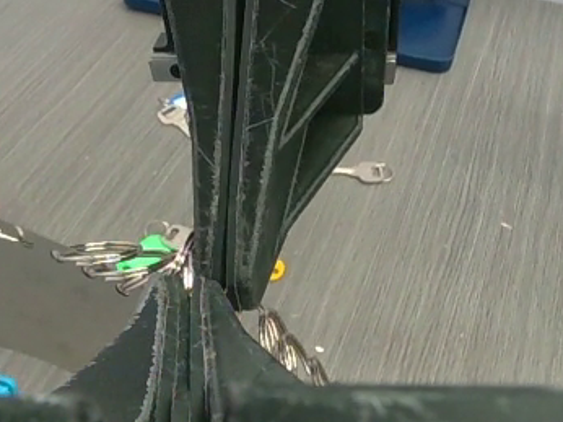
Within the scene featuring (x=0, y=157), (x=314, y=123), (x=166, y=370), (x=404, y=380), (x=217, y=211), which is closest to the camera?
(x=166, y=370)

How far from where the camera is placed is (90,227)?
0.485 metres

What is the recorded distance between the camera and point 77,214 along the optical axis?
49.4 centimetres

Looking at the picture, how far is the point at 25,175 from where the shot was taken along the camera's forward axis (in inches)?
20.46

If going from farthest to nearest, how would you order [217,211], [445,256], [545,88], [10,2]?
[10,2] → [545,88] → [445,256] → [217,211]

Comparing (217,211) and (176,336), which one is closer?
(176,336)

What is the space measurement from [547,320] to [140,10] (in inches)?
19.97

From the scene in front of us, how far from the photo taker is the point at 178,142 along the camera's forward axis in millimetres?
556

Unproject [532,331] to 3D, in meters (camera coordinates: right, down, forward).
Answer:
(0.166, 0.081, 0.449)

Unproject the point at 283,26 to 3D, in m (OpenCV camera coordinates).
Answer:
(0.000, -0.041, 0.144)

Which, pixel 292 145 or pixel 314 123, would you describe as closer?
pixel 292 145

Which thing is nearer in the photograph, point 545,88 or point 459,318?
point 459,318

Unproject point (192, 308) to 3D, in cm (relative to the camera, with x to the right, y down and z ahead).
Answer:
(-1.6, 1.8, 11.7)

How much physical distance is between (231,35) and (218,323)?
0.233 feet

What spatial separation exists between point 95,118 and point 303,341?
28.9 centimetres

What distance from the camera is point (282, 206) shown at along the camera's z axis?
0.155 meters

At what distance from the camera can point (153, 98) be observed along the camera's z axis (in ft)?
1.949

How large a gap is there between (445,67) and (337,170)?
0.586ft

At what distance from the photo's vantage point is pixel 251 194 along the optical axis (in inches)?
5.71

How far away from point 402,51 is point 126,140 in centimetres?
29.1

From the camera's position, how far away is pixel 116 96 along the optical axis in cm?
59.4

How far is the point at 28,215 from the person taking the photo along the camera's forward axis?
19.27 inches

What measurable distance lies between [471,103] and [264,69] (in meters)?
0.502
